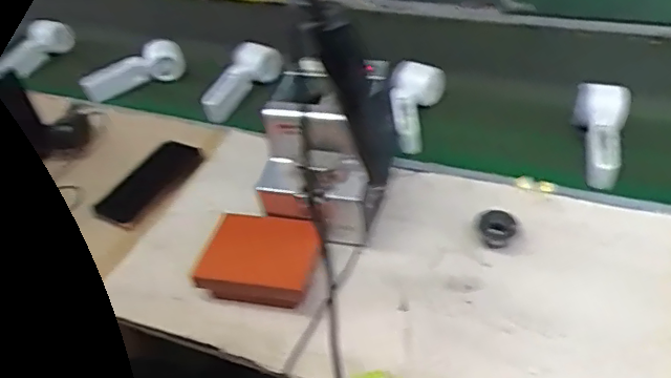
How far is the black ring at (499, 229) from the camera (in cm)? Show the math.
Opposite edges: (478, 229), (517, 229)
Physical size ≈ 4.5 cm
Apparent size = 517 − 478 = 39 px
Focal length ≈ 620 px
Distance from the camera = focal length × physical size ÷ apparent size = 620 × 4.5 ÷ 39 = 71.5 cm
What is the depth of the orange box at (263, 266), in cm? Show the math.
Opposite edges: (197, 261), (317, 260)
Physical size ≈ 13.8 cm
Apparent size = √((317 − 197)² + (261 − 260)²) = 120 px
Distance from the camera = focal length × physical size ÷ apparent size = 620 × 13.8 ÷ 120 = 71.3 cm
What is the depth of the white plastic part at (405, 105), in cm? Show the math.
Opposite edges: (425, 64), (403, 153)
Physical size ≈ 13.6 cm
Apparent size = √((425 − 403)² + (153 − 64)²) = 92 px
Distance from the camera = focal length × physical size ÷ apparent size = 620 × 13.6 ÷ 92 = 91.7 cm
